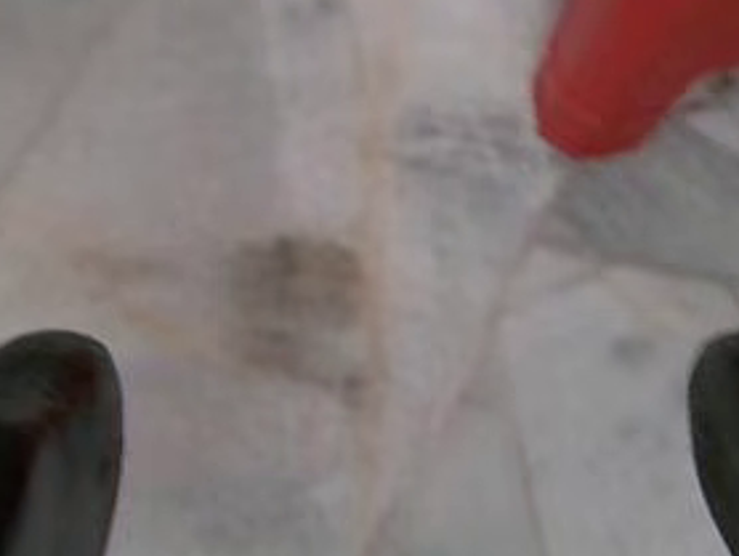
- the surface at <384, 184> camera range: 0.705 m.
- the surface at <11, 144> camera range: 0.704 m.
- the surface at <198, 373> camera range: 0.672 m.
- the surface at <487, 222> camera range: 0.702 m.
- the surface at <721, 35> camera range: 0.579 m.
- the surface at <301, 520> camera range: 0.654 m.
